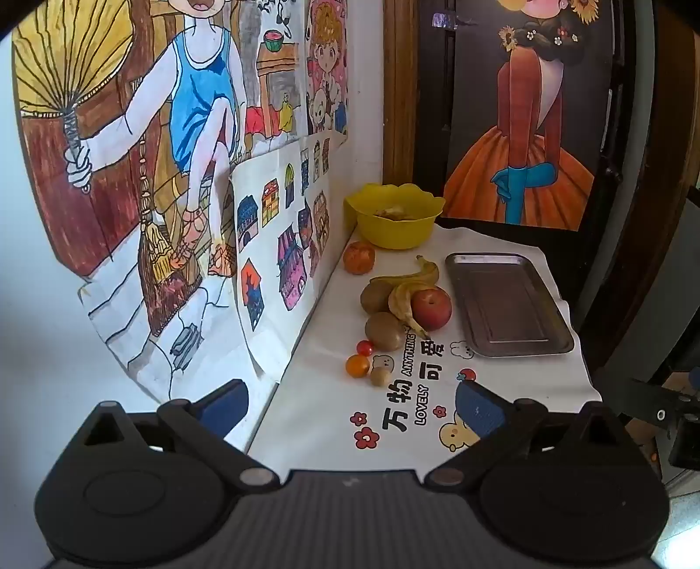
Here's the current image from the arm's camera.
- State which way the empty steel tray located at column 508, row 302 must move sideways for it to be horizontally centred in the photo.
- Left.
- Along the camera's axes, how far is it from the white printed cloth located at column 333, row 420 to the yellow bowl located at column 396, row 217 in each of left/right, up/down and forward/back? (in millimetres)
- 115 millimetres right / 326 millimetres up / 251 millimetres forward.
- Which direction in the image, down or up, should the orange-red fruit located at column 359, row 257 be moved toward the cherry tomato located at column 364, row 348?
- Down.
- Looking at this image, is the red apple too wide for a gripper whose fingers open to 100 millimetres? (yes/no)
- No.
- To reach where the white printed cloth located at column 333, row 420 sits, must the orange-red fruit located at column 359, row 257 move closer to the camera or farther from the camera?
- Closer.
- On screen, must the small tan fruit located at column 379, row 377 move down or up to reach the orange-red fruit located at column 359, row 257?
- Up.
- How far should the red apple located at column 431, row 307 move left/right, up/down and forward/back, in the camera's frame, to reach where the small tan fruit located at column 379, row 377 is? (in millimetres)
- 85 millimetres left / 92 millimetres down / 61 millimetres back.
